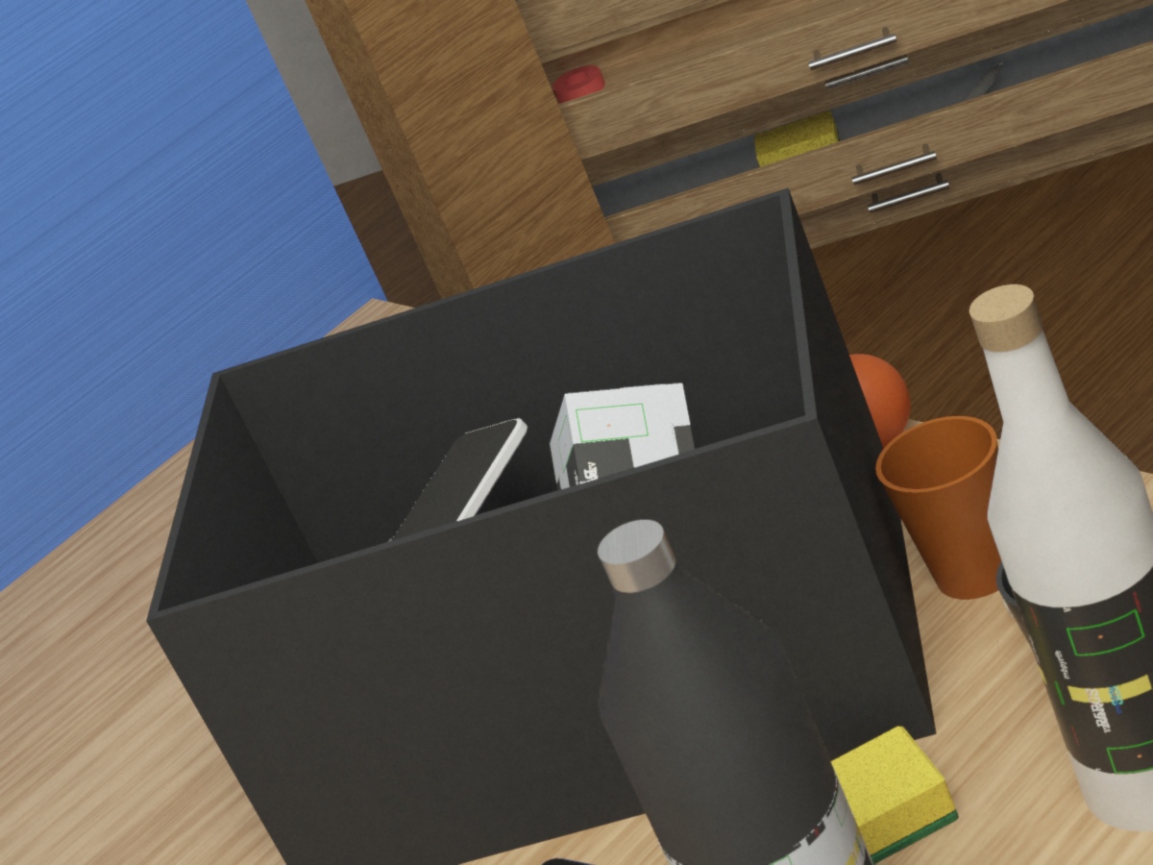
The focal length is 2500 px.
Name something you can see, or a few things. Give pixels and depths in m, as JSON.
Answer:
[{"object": "bottle", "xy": [1074, 561], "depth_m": 1.179}]

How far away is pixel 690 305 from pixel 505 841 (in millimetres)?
346

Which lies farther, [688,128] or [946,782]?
[688,128]

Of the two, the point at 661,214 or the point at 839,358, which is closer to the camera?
the point at 839,358

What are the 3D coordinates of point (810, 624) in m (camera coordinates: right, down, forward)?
(0.126, 0.103, 1.349)

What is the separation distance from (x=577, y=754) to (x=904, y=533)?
279 millimetres

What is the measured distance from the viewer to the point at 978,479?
142.4 centimetres

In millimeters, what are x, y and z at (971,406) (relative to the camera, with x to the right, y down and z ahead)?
(449, -30, 2843)

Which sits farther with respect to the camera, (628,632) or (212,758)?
(212,758)

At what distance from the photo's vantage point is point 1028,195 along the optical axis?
318.7 cm

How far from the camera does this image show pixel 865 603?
134.0cm

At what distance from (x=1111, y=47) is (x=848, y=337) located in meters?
0.532

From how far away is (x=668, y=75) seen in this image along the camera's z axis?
299.1 centimetres

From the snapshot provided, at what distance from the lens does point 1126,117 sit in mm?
3154

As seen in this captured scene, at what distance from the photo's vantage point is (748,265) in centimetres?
152.0

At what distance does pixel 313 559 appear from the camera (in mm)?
1638

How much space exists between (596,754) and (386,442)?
291 millimetres

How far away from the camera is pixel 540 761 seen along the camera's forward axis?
1.403m
